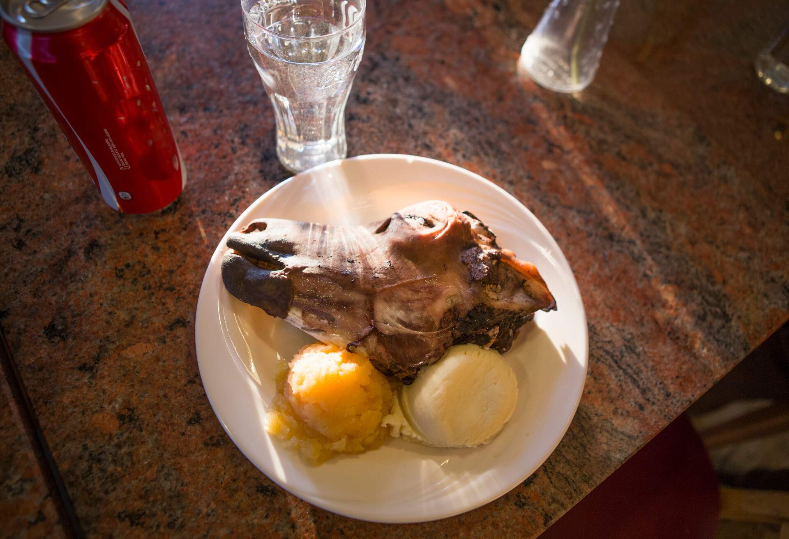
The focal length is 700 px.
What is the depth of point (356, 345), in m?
0.467
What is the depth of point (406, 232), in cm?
48.4
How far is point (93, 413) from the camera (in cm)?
48.0
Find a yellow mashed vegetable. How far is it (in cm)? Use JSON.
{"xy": [329, 402], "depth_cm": 44.3}
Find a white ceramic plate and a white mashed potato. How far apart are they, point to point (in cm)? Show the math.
White ceramic plate: at (397, 461), depth ≈ 45.8 cm
White mashed potato: at (457, 399), depth ≈ 46.7 cm
Difference in the image plane ≈ 5.6 cm
Depth difference = 46.7 − 45.8 = 0.9 cm
Total distance = √(difference in the image plane² + depth difference²) = √(5.6² + 0.9²) = 5.7 cm
